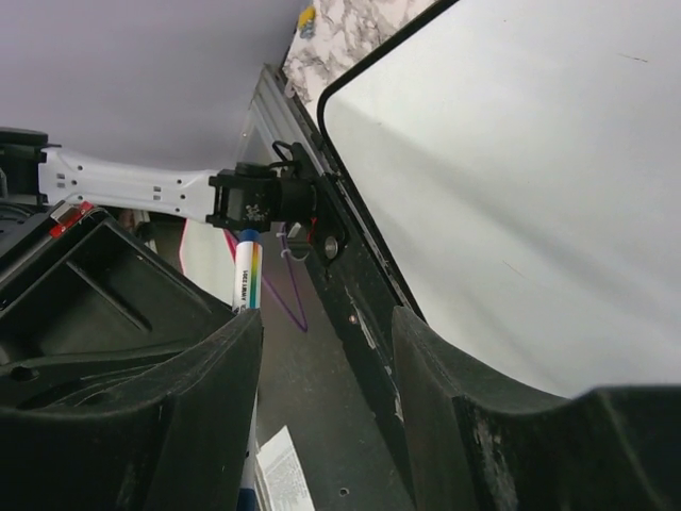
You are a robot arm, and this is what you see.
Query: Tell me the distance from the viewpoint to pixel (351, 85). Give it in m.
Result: 0.240 m
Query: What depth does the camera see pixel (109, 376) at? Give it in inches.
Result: 6.3 in
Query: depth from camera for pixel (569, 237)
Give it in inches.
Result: 7.9 in
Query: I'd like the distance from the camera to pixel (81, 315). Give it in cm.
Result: 17.1 cm
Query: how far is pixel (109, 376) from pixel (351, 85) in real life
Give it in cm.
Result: 19.1 cm
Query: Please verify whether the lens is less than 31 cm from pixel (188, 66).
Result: no
